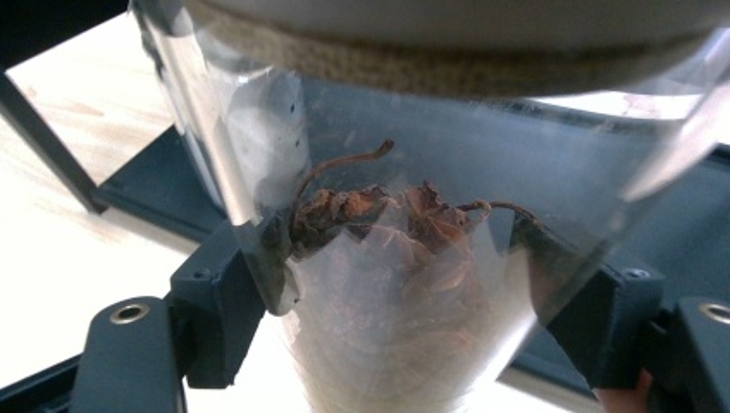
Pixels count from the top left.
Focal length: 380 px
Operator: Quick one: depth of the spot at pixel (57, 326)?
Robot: I'd say 177 mm.
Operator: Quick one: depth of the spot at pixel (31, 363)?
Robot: I'd say 166 mm.
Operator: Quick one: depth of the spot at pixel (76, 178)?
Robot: I'd say 202 mm.
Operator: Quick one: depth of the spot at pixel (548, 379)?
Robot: I'd say 163 mm.
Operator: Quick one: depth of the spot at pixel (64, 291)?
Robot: I'd say 189 mm.
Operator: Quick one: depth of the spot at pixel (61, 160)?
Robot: I'd say 192 mm.
